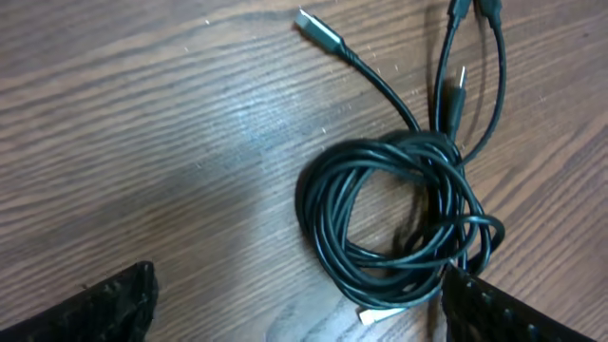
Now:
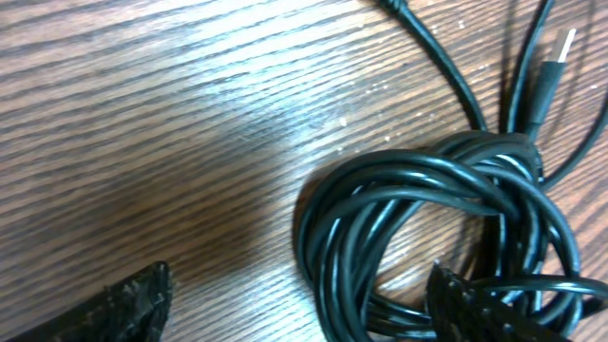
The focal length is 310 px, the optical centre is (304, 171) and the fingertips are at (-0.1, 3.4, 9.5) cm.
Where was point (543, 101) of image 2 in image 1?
[454, 112]
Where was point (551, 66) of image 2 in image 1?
[455, 91]
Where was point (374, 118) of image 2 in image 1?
[344, 127]
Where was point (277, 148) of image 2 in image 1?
[282, 148]
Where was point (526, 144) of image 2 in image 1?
[443, 138]
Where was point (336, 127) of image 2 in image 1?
[320, 133]
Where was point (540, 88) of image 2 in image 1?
[450, 104]
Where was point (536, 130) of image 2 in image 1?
[454, 131]
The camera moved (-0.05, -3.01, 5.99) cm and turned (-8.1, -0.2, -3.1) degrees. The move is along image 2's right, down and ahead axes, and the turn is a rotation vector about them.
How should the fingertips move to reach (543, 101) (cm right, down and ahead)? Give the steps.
Same point in image 1: (454, 112)
Lens distortion: small
With the camera's turn undone = (454, 112) rotated by (8.1, 0.2, 3.1) degrees = (465, 74)
Disparity in x = 465 - 543 = -78 px
Pixels from centre = 465 - 304 = 161 px
Depth = (focal length × move right - pixels from centre × move ahead) / disparity = (310 × (-0.05) - 161 × 5.99) / (-78) = (-15.5 - 964.39) / (-78) = -979.89 / (-78) = 12.6 cm
Right of the camera ≈ 9.9 cm
Down from the camera ≈ -2.9 cm
From the fingertips = (right, down, depth) - fingertips = (9.9, -2.9, 12.6) - (-0.1, 3.4, 9.5) = (10.0, -6.3, 3.1) cm
Would closing now pinch that exact spot? no
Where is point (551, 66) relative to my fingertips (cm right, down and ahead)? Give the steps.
Same point in image 1: (455, 91)
Lens distortion: small
With the camera's turn undone = (455, 91) rotated by (8.1, 0.2, 3.1) degrees = (469, 51)
Disparity in x = 469 - 551 = -82 px
Pixels from centre = 469 - 304 = 165 px
Depth = (focal length × move right - pixels from centre × move ahead) / disparity = (310 × (-0.05) - 165 × 5.99) / (-82) = (-15.5 - 988.35) / (-82) = -1003.85 / (-82) = 12.2 cm
Right of the camera = (x - centre x) × depth / focal length = (551 - 304) × 12.2 / 310 = 9.7 cm
Down from the camera = (y - centre y) × depth / focal length = (66 - 171) × 12.2 / 310 = -4.1 cm
From the fingertips = (right, down, depth) - fingertips = (9.7, -4.1, 12.2) - (-0.1, 3.4, 9.5) = (9.8, -7.5, 2.7) cm
Would closing now pinch that exact spot? no
